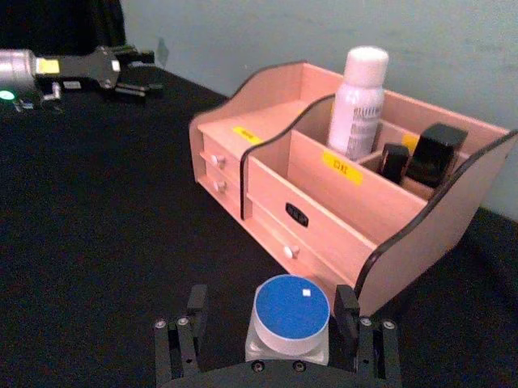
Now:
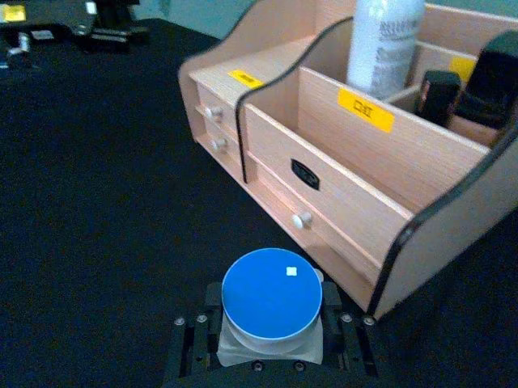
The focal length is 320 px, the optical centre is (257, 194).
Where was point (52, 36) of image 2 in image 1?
[80, 86]
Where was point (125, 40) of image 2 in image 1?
[144, 94]
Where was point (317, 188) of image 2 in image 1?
[306, 226]
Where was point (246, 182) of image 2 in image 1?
[243, 219]
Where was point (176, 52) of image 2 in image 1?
[174, 100]
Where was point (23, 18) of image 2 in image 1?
[57, 71]
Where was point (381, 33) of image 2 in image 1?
[354, 114]
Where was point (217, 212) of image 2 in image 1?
[218, 243]
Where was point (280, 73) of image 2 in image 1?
[273, 131]
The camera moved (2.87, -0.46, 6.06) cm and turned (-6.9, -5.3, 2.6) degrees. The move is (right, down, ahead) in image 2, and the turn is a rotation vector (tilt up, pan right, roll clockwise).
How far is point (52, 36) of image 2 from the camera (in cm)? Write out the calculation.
In image 1: (80, 86)
Lens distortion: small
Without the rotation = (80, 86) rotated by (6.9, 5.3, -2.6) degrees = (104, 55)
Parallax in x = 104 - 52 = 52 px
Pixels from centre = 104 - 257 = -153 px
Depth = (focal length * move right - pixels from centre * move ahead) / parallax = (320 * 2.87 - (-153) * 6.06) / 52 = (918.4 - (-927.18)) / 52 = 1845.58 / 52 = 35.5 cm
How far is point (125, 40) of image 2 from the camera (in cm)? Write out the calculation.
In image 1: (144, 94)
Lens distortion: small
Without the rotation = (144, 94) rotated by (6.9, 5.3, -2.6) degrees = (167, 58)
Parallax in x = 167 - 125 = 42 px
Pixels from centre = 167 - 257 = -90 px
Depth = (focal length * move right - pixels from centre * move ahead) / parallax = (320 * 2.87 - (-90) * 6.06) / 42 = (918.4 - (-545.4)) / 42 = 1463.8 / 42 = 34.9 cm
